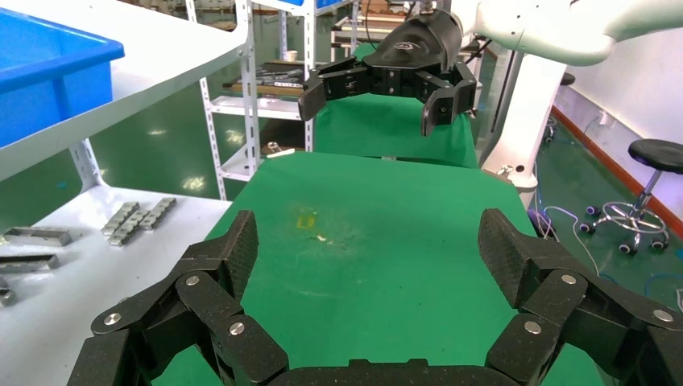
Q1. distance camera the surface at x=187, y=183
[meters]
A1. 2.307

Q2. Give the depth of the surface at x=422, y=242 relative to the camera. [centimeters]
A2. 63.1

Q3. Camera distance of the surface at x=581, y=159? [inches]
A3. 116.3

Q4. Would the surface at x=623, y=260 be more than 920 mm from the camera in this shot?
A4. Yes

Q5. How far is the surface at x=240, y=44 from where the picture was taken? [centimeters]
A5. 69.7

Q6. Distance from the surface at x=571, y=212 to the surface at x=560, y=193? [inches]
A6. 9.4

